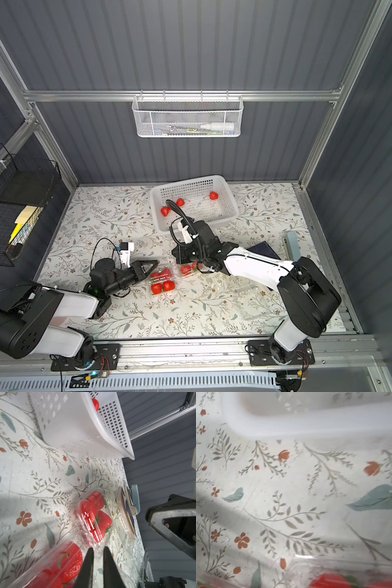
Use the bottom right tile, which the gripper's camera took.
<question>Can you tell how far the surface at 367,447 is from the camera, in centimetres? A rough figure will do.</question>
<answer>22 centimetres.</answer>
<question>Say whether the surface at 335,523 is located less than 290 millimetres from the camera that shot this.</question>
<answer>Yes.</answer>
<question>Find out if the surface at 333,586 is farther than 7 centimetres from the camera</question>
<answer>Yes.</answer>
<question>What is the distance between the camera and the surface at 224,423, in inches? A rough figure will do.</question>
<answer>11 inches.</answer>
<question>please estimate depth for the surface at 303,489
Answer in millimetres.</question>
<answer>226 millimetres.</answer>
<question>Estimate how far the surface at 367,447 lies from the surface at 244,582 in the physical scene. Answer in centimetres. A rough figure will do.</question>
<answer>16 centimetres.</answer>
